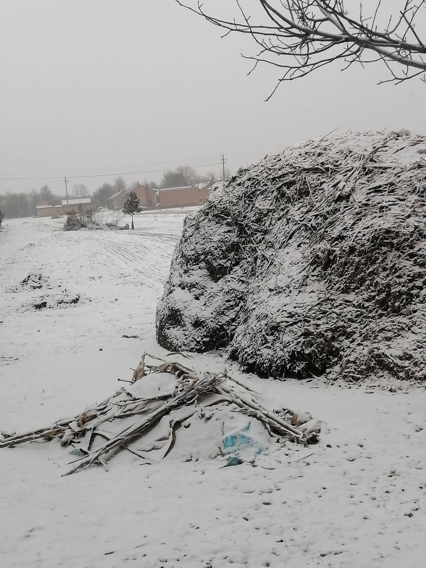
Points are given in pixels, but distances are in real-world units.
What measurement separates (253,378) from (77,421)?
81.9 inches

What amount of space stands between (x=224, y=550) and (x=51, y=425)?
2.52 m

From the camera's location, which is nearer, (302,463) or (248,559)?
(248,559)

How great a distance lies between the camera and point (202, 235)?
27.5 feet

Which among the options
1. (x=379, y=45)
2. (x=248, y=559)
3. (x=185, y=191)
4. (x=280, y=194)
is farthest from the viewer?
(x=185, y=191)

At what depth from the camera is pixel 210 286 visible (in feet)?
26.6

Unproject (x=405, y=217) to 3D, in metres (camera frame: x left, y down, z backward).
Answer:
(-1.92, -0.64, -6.24)

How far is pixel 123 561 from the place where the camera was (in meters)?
3.39

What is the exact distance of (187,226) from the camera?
8.71 m

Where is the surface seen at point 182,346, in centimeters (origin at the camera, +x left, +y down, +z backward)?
(45, 88, -775)

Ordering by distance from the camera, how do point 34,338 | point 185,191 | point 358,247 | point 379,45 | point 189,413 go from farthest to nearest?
1. point 185,191
2. point 34,338
3. point 358,247
4. point 189,413
5. point 379,45

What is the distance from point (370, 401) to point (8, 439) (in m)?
3.48

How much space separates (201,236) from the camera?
27.5ft

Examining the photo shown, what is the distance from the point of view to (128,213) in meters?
54.8

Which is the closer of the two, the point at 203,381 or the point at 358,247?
the point at 203,381

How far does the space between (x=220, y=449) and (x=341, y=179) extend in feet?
12.0

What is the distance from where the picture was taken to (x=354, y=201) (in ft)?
21.8

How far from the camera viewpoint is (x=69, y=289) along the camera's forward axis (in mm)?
15192

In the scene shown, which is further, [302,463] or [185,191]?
[185,191]

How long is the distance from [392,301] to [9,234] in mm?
41289

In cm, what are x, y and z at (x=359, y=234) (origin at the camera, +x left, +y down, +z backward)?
(-150, -49, -635)

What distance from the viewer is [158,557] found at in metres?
3.41

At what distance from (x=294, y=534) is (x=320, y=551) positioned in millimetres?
224
